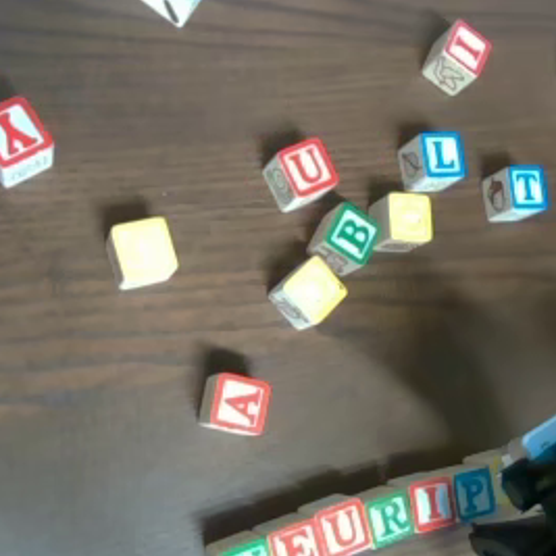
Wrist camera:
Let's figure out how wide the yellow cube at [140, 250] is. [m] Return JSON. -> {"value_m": 0.032}
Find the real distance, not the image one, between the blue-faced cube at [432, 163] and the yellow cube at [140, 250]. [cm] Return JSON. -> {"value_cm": 19.7}
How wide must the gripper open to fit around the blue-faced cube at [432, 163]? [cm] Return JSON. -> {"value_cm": 4.2}
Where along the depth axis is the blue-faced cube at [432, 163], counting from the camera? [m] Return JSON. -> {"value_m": 0.436}
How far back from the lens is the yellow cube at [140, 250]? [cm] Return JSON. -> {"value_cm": 36.2}
